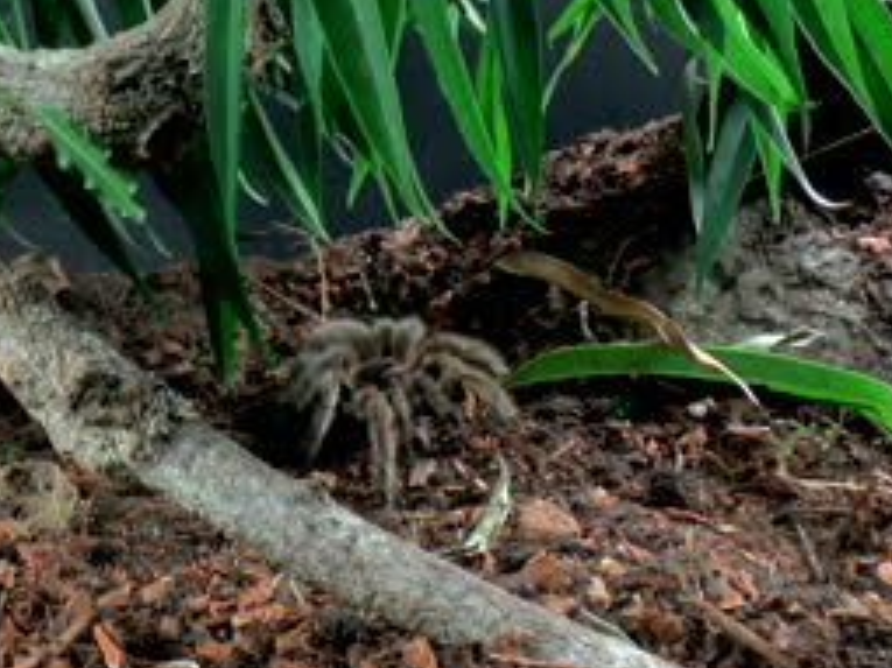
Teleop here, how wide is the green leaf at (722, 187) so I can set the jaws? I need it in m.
0.02 m
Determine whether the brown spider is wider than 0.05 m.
yes
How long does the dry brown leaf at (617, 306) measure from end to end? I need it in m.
0.13 m
